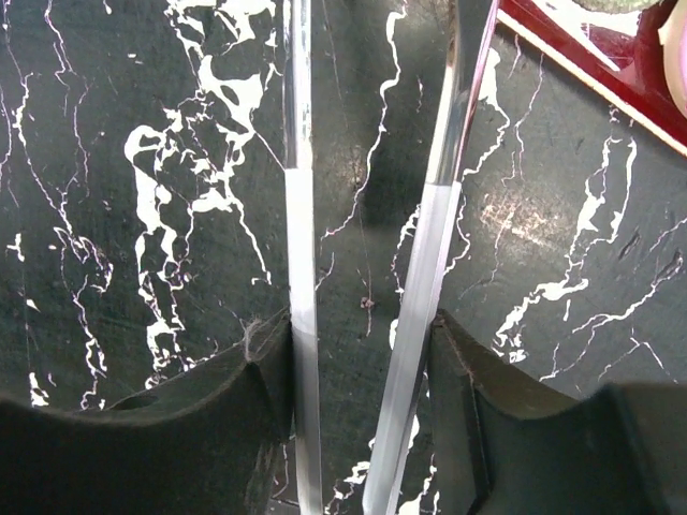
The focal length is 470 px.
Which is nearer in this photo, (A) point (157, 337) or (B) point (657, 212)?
(B) point (657, 212)

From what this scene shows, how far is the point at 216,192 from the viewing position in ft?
0.722

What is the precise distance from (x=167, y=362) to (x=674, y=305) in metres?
0.263

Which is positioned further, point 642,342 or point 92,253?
point 92,253

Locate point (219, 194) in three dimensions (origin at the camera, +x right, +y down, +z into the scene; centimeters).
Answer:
(-5.6, -2.9, 22.0)

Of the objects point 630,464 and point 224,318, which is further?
point 224,318

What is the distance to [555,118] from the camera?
17.7cm

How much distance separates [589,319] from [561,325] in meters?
0.013

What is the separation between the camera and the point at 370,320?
9.19 inches

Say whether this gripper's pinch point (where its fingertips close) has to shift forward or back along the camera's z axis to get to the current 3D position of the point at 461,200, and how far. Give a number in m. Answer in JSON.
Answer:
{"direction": "forward", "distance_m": 0.049}

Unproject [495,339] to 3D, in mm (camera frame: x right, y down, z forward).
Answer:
(75, 41, 224)

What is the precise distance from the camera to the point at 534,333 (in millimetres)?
218

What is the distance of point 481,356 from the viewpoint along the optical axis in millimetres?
97

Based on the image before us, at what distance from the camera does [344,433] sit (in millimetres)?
270

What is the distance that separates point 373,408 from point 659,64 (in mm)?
208

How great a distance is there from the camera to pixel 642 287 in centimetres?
19.8

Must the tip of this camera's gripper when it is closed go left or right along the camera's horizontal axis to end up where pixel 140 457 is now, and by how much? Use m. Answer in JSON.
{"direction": "left", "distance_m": 0.028}

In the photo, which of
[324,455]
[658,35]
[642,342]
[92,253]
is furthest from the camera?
[324,455]

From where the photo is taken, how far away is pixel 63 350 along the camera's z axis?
0.283m

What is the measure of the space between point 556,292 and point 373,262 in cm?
8.6

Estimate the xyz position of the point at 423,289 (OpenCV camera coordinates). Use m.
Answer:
(0.021, 0.008, 0.123)

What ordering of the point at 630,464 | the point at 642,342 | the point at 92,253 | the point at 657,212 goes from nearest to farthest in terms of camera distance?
the point at 630,464
the point at 657,212
the point at 642,342
the point at 92,253

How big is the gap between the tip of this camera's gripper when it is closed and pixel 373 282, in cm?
7.6

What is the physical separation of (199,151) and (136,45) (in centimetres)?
4.7

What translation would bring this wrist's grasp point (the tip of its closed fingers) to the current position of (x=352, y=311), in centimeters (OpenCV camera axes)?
(-0.1, 0.8, 8.4)

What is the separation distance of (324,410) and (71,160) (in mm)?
180

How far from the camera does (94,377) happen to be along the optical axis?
0.288 m
